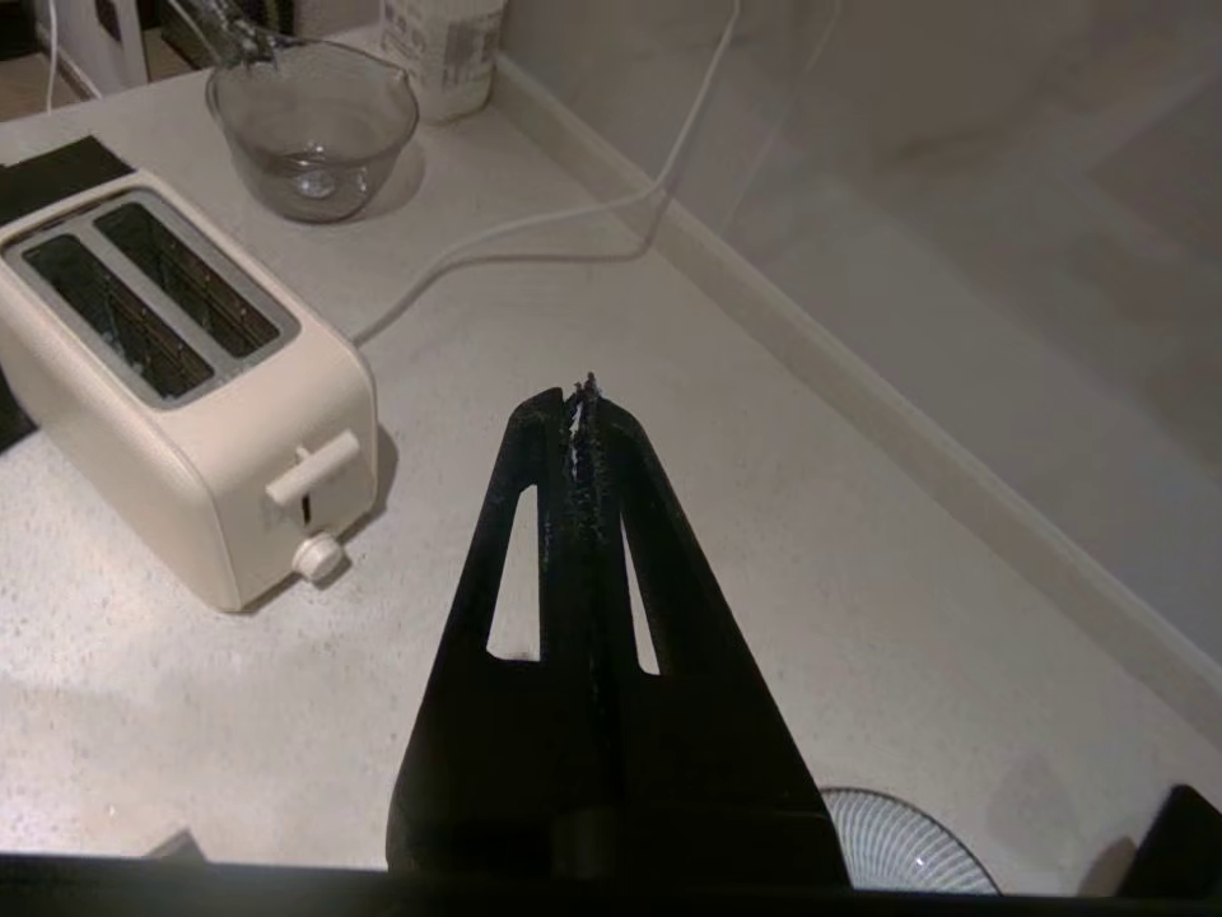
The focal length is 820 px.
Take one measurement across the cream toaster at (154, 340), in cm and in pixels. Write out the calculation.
Actual size: about 25.2 cm
Endpoints: (36, 212), (339, 542)
Size in pixels = sqrt((339 - 36)^2 + (542 - 212)^2) = 448 px
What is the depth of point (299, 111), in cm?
72.5
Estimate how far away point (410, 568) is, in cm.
55.3
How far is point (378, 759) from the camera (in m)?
0.48
